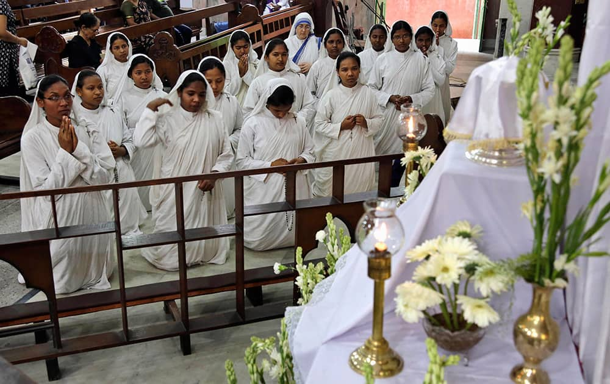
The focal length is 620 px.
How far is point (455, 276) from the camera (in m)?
1.637
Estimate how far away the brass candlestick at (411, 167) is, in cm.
248.8
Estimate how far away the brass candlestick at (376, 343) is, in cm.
172.7
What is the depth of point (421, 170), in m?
2.393
